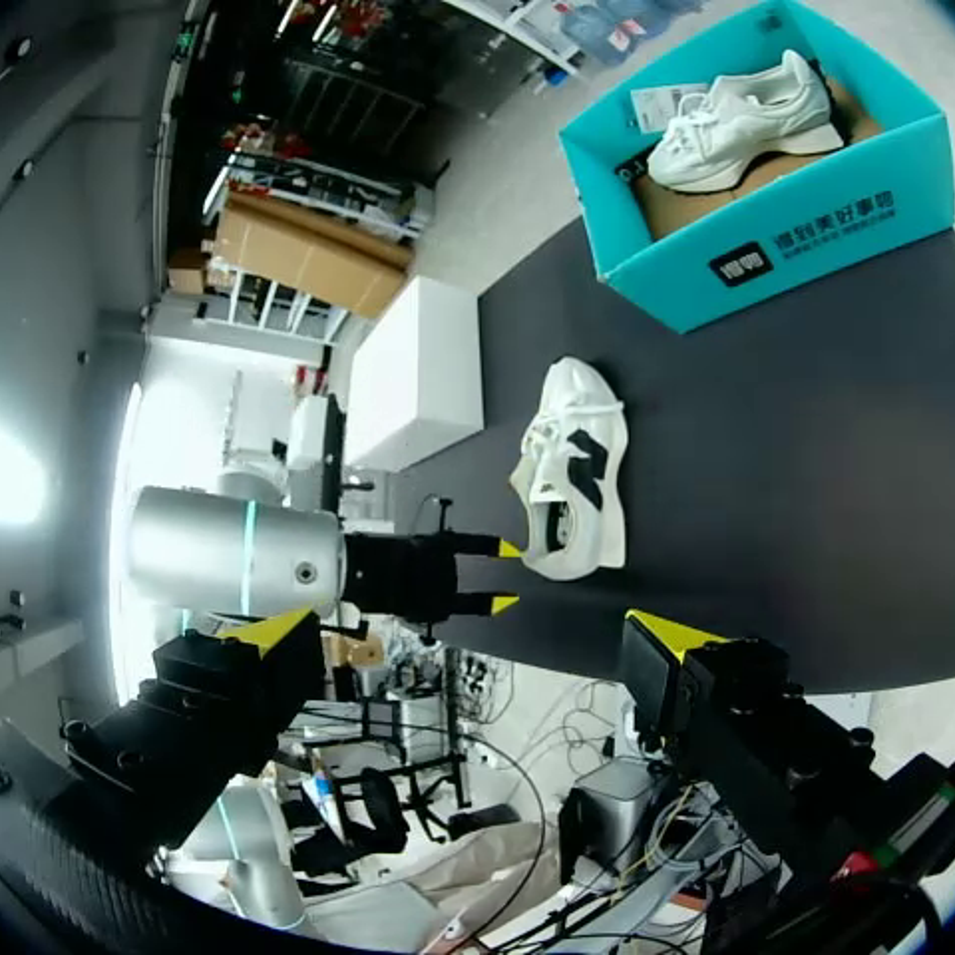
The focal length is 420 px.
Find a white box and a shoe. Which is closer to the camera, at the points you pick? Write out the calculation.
White box: pixel (416, 406), depth ≈ 69.1 cm
Shoe: pixel (575, 436), depth ≈ 49.4 cm
Compare the depths: 49.4 < 69.1
Answer: shoe
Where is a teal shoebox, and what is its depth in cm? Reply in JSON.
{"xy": [695, 273], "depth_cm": 33.1}
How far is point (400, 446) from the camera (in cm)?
85.0
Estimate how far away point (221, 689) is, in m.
0.06
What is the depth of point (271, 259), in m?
3.06
